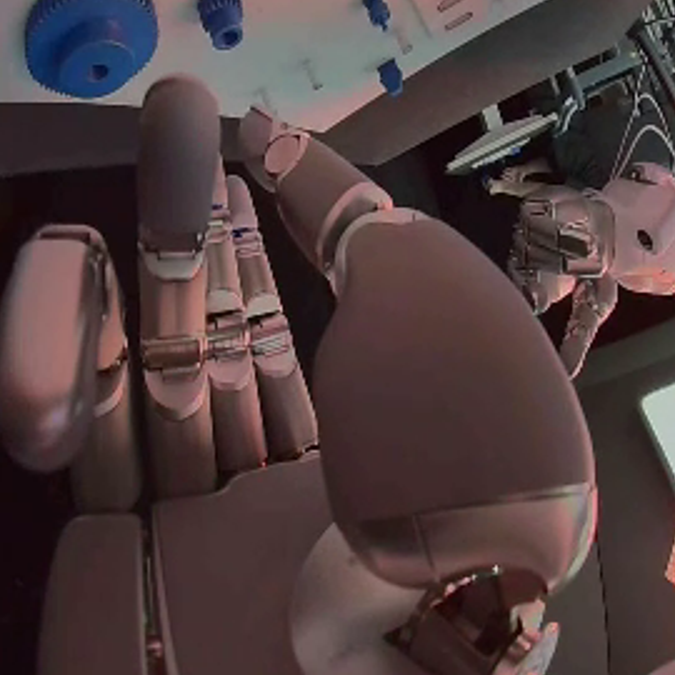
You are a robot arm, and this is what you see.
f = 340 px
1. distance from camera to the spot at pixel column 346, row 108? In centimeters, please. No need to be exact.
33
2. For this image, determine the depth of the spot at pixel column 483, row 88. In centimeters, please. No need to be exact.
45
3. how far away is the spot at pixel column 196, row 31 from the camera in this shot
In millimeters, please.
134
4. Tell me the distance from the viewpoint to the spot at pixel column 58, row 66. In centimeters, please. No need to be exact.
9
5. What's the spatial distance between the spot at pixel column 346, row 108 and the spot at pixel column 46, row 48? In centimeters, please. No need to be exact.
31
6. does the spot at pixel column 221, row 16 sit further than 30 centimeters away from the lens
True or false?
false
